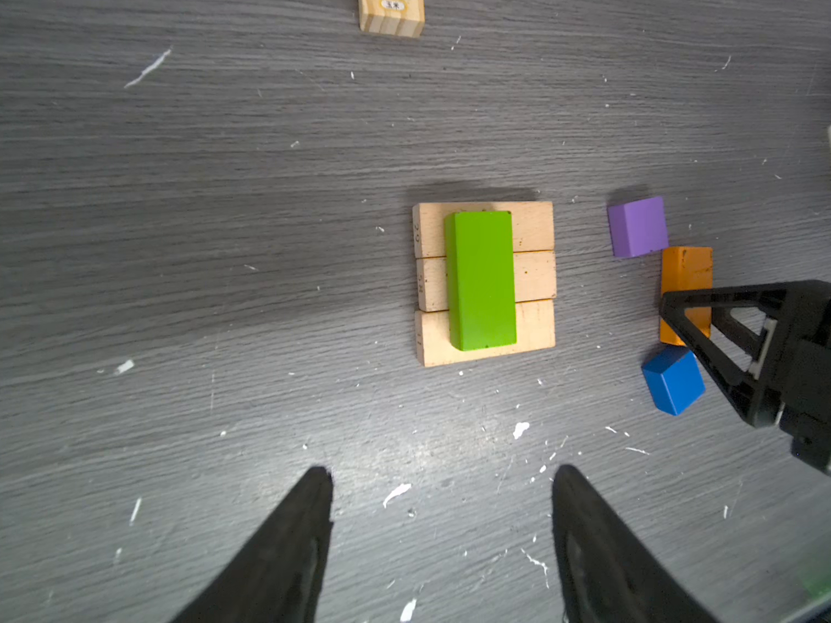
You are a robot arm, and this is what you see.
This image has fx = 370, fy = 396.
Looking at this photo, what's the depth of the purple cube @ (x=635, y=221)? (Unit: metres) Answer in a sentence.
The purple cube @ (x=635, y=221) sits about 0.212 m away.
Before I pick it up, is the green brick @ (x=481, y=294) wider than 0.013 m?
Yep
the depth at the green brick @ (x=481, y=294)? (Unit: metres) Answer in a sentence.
The depth is 0.171 m.
